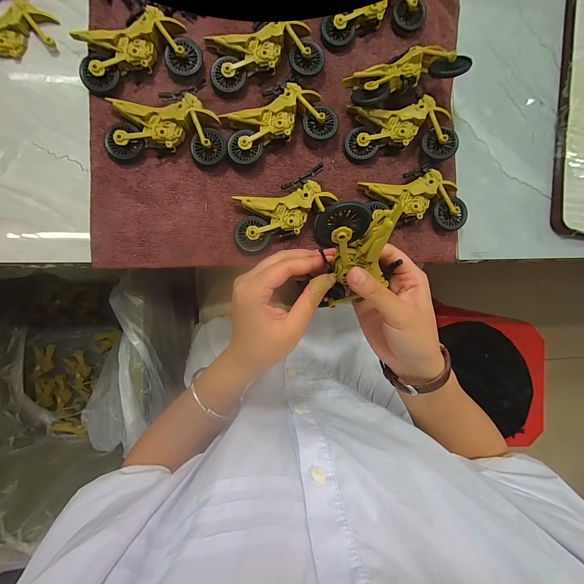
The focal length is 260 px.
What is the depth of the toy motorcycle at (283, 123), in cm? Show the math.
Edges: (227, 150), (336, 115)
Actual size ≈ 11.9 cm
Apparent size = √((336 - 227)² + (150 - 115)²) = 114 px
Depth = focal length × actual size / apparent size = 260 × 11.9 / 114 = 27.1 cm
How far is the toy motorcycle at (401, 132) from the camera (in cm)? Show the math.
Edges: (345, 137), (457, 136)
Actual size ≈ 12.0 cm
Apparent size = √((457 - 345)² + (137 - 136)²) = 112 px
Depth = focal length × actual size / apparent size = 260 × 12.0 / 112 = 27.9 cm
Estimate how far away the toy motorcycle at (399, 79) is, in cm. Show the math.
Edges: (352, 103), (471, 58)
Actual size ≈ 13.1 cm
Apparent size = √((471 - 352)² + (103 - 58)²) = 127 px
Depth = focal length × actual size / apparent size = 260 × 13.1 / 127 = 26.8 cm
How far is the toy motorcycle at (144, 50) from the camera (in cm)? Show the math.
Edges: (79, 75), (199, 47)
Actual size ≈ 12.2 cm
Apparent size = √((199 - 79)² + (75 - 47)²) = 123 px
Depth = focal length × actual size / apparent size = 260 × 12.2 / 123 = 25.8 cm
